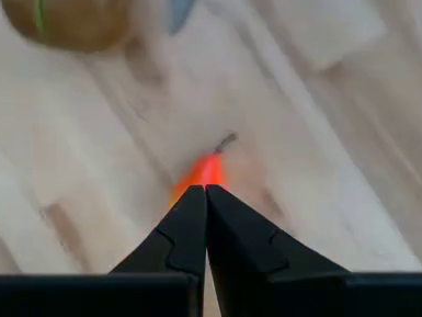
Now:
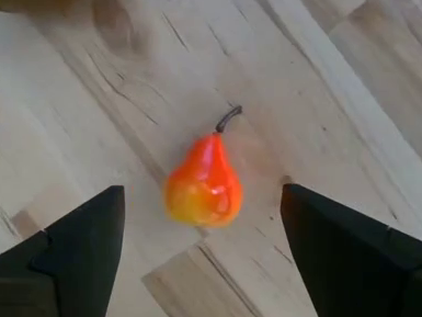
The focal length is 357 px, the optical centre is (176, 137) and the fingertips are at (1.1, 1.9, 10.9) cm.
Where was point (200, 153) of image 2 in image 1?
[202, 169]
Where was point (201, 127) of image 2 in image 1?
[203, 147]
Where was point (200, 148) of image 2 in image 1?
[202, 165]
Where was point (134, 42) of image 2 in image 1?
[156, 78]
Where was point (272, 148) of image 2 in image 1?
[257, 168]
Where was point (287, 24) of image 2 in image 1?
[274, 74]
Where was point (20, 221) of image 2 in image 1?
[53, 212]
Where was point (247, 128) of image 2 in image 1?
[239, 151]
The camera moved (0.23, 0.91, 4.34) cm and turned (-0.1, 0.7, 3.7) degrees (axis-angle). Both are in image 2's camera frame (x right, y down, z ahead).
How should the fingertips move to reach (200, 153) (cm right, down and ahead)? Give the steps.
Match in image 1: (202, 169)
Lens distortion: small
With the camera's turn undone = (202, 169) rotated by (0.1, -0.7, -3.7) degrees = (200, 167)
Shift in y = 167 - 153 = 14 px
Pixels from centre = 167 - 137 = 30 px
Depth = (focal length · move down - pixels from centre · move ahead) / shift = (357 · 0.91 - 30 · 4.34) / 14 = (324.87 - 130.2) / 14 = 194.67 / 14 = 13.9 cm
Right of the camera = (x - centre x) · depth / focal length = (200 - 176) · 13.9 / 357 = 0.9 cm
Down from the camera = (y - centre y) · depth / focal length = (153 - 137) · 13.9 / 357 = 0.6 cm
Offset = (right, down, depth) - fingertips = (0.9, 0.6, 13.9) - (1.1, 1.9, 10.9) = (-0.2, -1.3, 3.0) cm
Between the fingers? no
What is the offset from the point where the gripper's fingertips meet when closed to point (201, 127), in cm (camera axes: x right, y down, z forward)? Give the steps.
Match in image 1: (203, 147)
Lens distortion: small
With the camera's turn undone = (203, 147) rotated by (0.1, -0.7, -3.7) degrees = (199, 145)
Shift in y = 145 - 127 = 18 px
Pixels from centre = 145 - 137 = 8 px
Depth = (focal length · move down - pixels from centre · move ahead) / shift = (357 · 0.91 - 8 · 4.34) / 18 = (324.87 - 34.72) / 18 = 290.15 / 18 = 16.1 cm
Right of the camera = (x - centre x) · depth / focal length = (201 - 176) · 16.1 / 357 = 1.1 cm
Down from the camera = (y - centre y) · depth / focal length = (127 - 137) · 16.1 / 357 = -0.5 cm
Offset = (right, down, depth) - fingertips = (1.1, -0.5, 16.1) - (1.1, 1.9, 10.9) = (0.0, -2.4, 5.2) cm
Between the fingers? no
